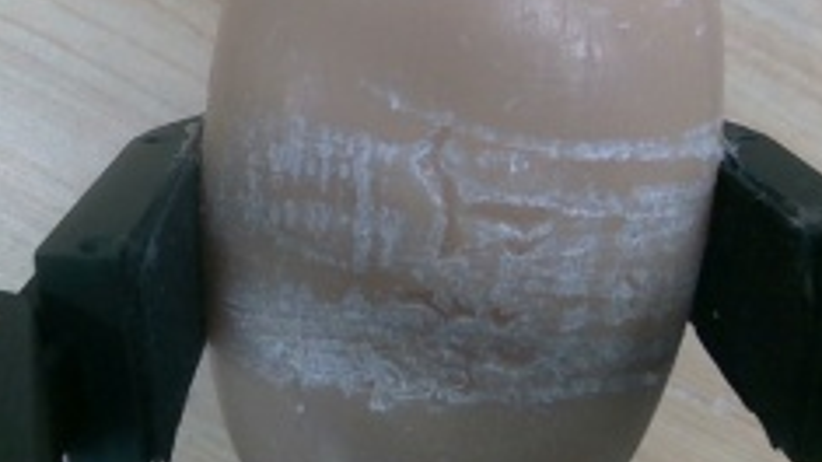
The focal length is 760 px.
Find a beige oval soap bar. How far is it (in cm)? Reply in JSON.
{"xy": [459, 148], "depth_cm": 7.1}
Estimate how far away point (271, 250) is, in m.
0.08
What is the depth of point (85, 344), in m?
0.07
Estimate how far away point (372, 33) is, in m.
0.07
